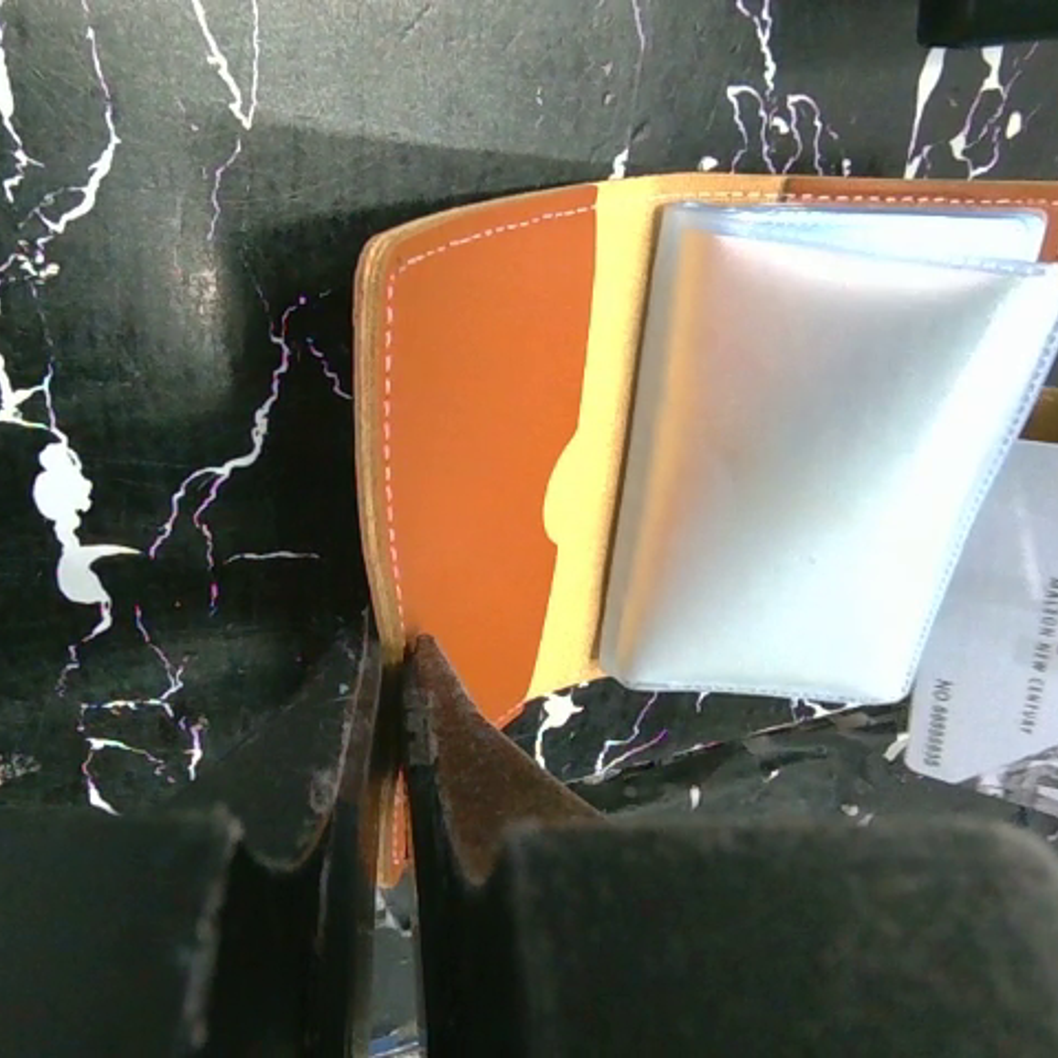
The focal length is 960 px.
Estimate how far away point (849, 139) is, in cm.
17.2
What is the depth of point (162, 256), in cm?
13.8
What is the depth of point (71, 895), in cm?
3.2
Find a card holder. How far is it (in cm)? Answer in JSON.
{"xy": [845, 353], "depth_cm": 15.9}
